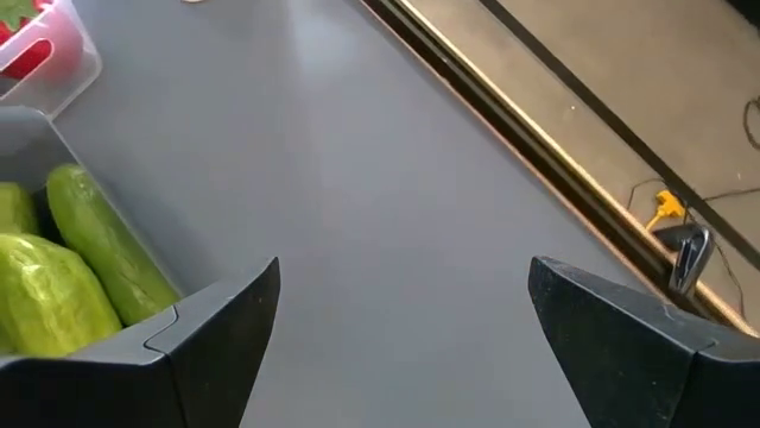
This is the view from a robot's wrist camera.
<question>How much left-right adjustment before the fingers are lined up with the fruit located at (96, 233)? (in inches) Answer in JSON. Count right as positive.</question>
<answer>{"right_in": -8.2}</answer>
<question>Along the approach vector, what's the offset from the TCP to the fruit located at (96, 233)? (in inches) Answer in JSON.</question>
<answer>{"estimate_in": 5.9}</answer>
